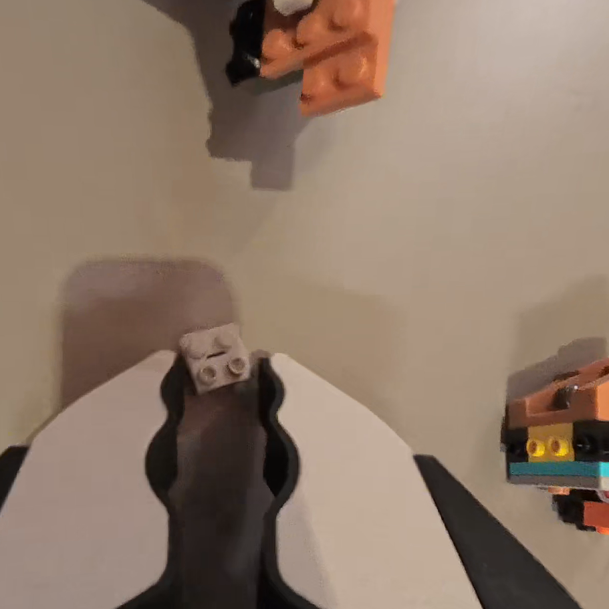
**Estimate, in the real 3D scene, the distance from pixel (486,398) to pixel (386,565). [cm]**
10.4

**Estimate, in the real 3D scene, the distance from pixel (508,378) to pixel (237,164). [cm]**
10.3

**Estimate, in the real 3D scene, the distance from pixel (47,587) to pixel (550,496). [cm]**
14.8

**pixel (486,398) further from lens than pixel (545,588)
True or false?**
true

